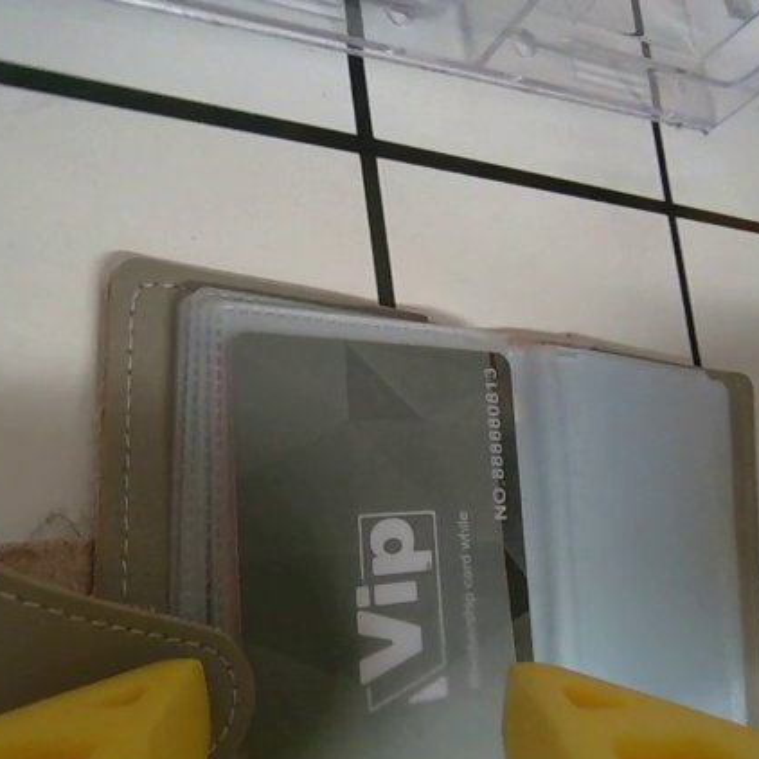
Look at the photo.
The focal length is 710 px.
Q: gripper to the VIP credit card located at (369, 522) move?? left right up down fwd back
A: Along the gripper's own axes, the VIP credit card located at (369, 522) is offset from the fingertips by 0.2 cm right, 1.0 cm up and 2.6 cm forward.
